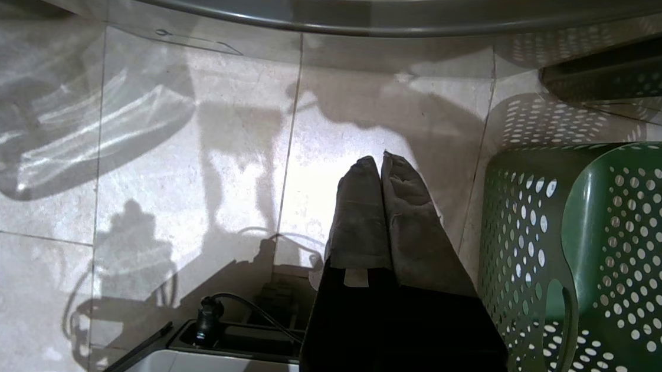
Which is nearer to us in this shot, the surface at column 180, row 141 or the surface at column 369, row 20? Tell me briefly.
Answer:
Pretty sure it's the surface at column 369, row 20.
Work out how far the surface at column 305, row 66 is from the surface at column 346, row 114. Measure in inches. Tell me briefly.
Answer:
Around 4.2 in.
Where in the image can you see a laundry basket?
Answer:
column 612, row 252
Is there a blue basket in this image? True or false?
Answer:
false
